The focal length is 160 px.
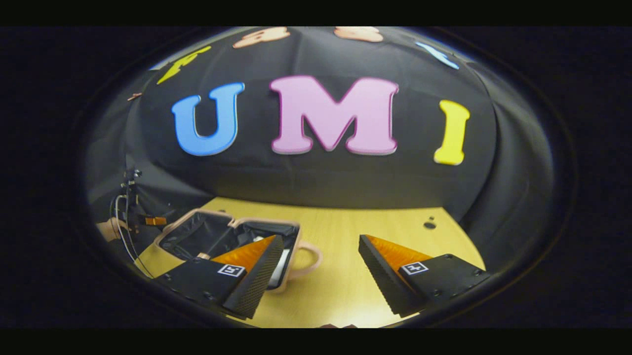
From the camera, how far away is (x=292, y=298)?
10.50 inches

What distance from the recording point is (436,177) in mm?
486

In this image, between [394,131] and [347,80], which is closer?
[347,80]

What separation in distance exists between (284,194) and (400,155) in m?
0.437

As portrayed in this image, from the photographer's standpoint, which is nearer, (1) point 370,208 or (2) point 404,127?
(2) point 404,127

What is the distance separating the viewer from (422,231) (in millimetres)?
462

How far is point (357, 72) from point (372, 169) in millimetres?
348

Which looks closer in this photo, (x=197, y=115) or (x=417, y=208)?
(x=197, y=115)

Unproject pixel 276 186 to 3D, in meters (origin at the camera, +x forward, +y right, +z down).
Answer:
(0.555, -0.147, 0.020)

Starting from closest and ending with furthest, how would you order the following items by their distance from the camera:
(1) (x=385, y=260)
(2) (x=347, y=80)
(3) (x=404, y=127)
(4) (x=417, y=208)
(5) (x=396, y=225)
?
(1) (x=385, y=260) < (2) (x=347, y=80) < (3) (x=404, y=127) < (5) (x=396, y=225) < (4) (x=417, y=208)

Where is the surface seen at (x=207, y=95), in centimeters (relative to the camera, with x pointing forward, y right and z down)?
(37.4, -39.5, -35.0)

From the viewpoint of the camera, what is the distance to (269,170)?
1.675 ft

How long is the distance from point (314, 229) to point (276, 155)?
0.308 meters

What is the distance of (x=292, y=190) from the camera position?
0.562m

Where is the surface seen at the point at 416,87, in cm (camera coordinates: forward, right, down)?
(32.6, 30.7, -33.1)

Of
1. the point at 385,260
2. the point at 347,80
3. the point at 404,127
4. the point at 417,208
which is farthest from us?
the point at 417,208

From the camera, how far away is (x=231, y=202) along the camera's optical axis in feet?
2.125

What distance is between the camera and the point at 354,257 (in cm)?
39.8

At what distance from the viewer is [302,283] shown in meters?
0.312

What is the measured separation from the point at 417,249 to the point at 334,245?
0.925 feet

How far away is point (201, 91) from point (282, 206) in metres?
0.631

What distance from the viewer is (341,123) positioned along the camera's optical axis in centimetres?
40.6

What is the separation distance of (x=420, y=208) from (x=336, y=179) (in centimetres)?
43.1
